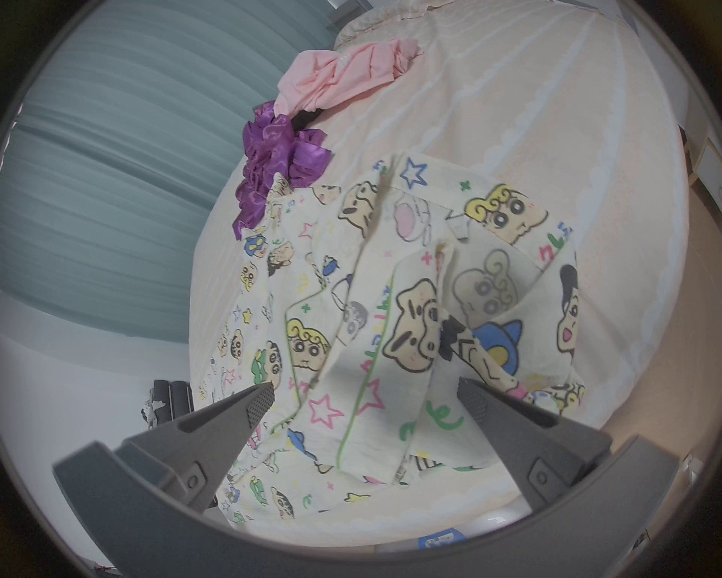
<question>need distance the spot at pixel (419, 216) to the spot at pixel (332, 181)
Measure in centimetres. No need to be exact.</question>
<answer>15cm.</answer>
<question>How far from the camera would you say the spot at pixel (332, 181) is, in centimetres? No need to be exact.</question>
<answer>23cm.</answer>
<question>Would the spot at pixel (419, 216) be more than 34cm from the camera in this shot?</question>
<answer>No.</answer>
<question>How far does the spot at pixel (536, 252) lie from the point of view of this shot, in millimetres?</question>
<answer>81mm.</answer>
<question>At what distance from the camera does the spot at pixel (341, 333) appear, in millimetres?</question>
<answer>159mm.</answer>
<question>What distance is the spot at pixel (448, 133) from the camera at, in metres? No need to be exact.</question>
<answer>0.14m.</answer>
